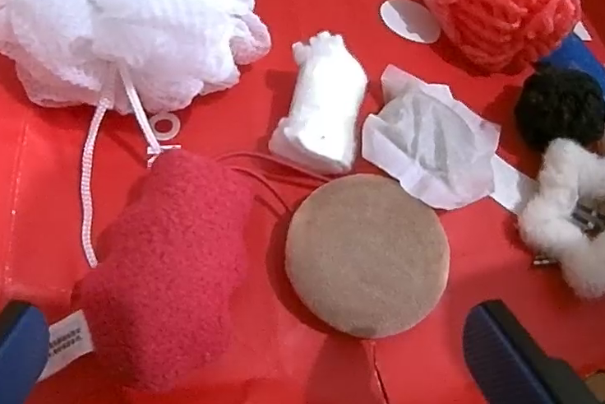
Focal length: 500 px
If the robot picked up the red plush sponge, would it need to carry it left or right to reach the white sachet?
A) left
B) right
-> B
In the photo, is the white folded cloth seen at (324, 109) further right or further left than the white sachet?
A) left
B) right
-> A
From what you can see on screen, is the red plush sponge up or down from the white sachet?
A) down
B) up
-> A
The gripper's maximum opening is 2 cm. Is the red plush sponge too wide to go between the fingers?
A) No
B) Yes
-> B
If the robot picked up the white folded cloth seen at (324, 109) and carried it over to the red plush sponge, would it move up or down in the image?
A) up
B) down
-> B
